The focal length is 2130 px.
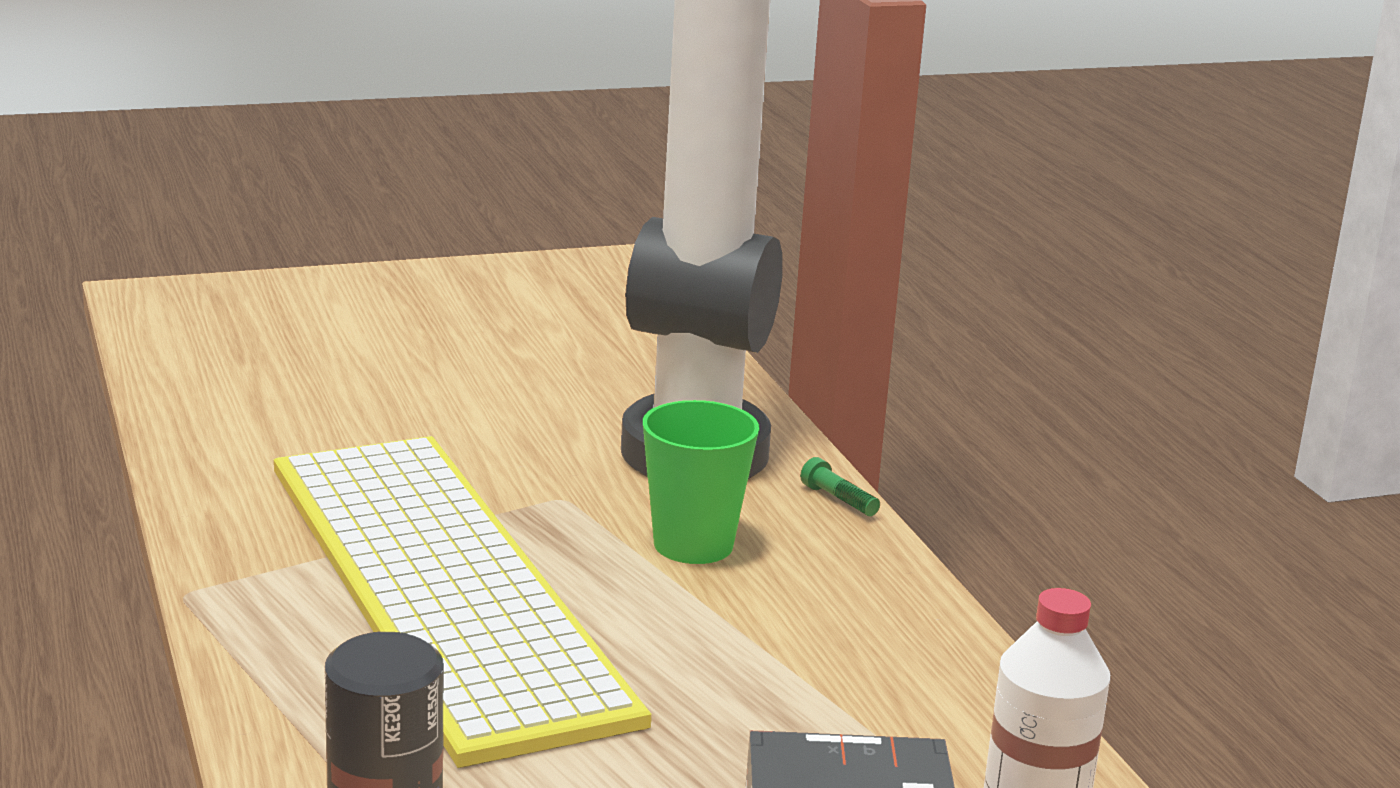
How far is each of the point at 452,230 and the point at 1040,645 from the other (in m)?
3.734

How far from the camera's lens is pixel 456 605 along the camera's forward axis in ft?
4.772

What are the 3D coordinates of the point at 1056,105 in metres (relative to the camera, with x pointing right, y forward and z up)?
(1.020, 6.084, 0.825)

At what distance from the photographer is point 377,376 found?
184.1cm

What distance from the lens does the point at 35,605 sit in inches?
127.10

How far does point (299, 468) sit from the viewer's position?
1.632 meters

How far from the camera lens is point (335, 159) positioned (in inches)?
207.55

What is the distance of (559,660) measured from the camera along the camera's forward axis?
139.6 centimetres

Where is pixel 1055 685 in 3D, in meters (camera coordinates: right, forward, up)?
(0.204, 1.223, -0.168)

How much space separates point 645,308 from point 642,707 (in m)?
0.392

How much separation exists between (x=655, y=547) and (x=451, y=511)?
15.4 cm

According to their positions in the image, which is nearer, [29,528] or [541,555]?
[541,555]

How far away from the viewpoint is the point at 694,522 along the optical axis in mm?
1544

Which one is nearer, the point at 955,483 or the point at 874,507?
the point at 874,507

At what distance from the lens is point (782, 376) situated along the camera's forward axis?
4.188 m

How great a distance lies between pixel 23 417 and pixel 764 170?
2.167 meters

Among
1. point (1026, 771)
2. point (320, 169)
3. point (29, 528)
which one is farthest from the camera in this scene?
point (320, 169)
